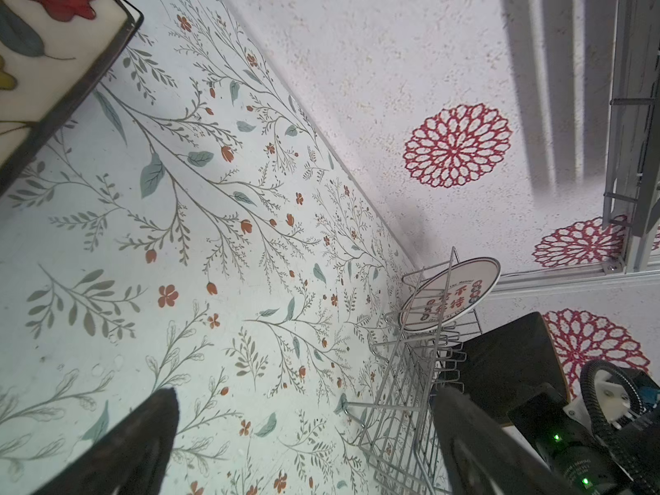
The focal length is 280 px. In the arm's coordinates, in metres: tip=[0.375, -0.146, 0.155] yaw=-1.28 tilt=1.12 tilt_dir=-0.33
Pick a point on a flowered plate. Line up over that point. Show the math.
Flowered plate: at (22, 55)
Spot straight below the gripper: (125, 383)
Error right in the picture ≈ -0.096 m
Error up in the picture ≈ 0.165 m
Picture right, in the arm's axes = (cos(yaw), sin(yaw)) = (cos(-1.28), sin(-1.28)) = (0.287, -0.958)
Picture up, in the arm's axes = (-sin(yaw), cos(yaw)) = (0.958, 0.287)
Move = error right × picture right + error up × picture up = -0.096 × (0.287, -0.958) + 0.165 × (0.958, 0.287) = (0.131, 0.139) m
Target = tip + move = (0.375, -0.146) + (0.131, 0.139) = (0.506, -0.007) m
Length of the move = √(0.131² + 0.139²) = 0.191 m
Lined up before moving (within 0.02 m)? 0.191 ≥ 0.02, so no
